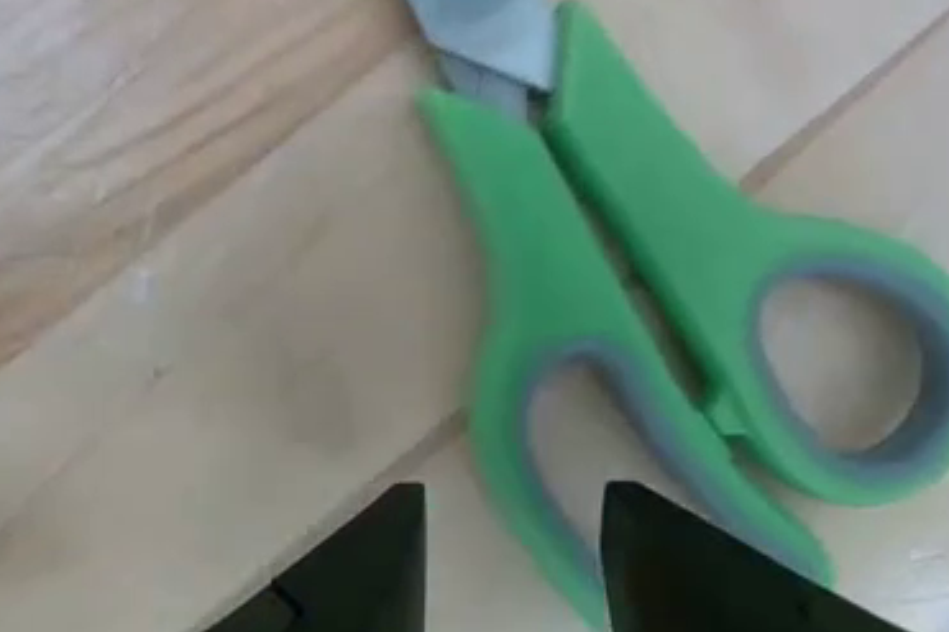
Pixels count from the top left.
side offset from the fingertips to the green-handled scissors at x=697, y=349:
2.6cm to the right
forward reach from the fingertips to the green-handled scissors at x=697, y=349:
1.8cm
vertical gripper jog to the green-handled scissors at x=697, y=349 in wrist frame:
1.8cm up
